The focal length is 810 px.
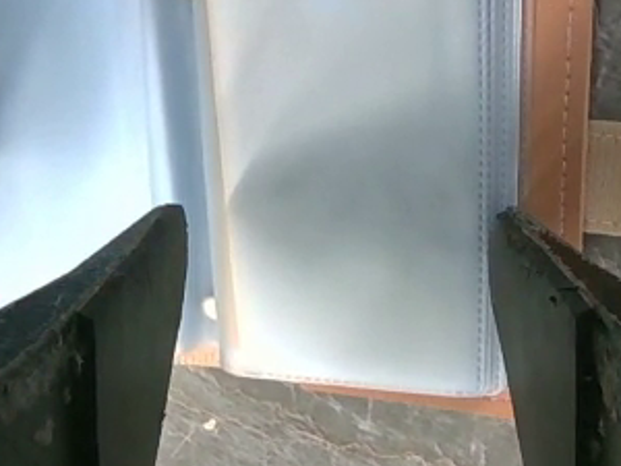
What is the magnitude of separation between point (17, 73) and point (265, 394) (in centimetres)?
9.3

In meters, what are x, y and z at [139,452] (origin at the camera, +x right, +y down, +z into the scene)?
(-0.024, 0.031, 0.122)

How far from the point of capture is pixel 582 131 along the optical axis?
0.477ft

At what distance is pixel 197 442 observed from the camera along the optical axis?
0.211 m

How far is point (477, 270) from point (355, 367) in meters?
0.035

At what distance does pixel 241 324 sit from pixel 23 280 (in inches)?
2.43

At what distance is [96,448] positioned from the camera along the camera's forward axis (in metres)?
0.101

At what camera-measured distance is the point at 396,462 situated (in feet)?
0.619

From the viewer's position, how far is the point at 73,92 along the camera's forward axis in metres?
0.177

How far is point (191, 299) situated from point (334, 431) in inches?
1.78

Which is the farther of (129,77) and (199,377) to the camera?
(199,377)

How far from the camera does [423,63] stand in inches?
5.82

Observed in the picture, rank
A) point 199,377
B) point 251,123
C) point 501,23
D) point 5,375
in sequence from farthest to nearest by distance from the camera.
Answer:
point 199,377 → point 251,123 → point 501,23 → point 5,375

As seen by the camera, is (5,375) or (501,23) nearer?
(5,375)

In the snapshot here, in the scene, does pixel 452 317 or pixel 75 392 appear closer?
pixel 75 392

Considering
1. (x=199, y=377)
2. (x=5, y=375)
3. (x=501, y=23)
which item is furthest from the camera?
(x=199, y=377)

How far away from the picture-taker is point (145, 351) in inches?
4.86

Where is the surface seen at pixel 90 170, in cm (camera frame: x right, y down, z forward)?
(-4.9, -1.4, 18.3)

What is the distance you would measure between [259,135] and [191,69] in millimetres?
20

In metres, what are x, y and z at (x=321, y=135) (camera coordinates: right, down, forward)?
(0.002, -0.019, 0.158)

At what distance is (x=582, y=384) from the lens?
95 mm

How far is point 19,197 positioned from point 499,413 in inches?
4.71

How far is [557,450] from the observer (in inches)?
4.25
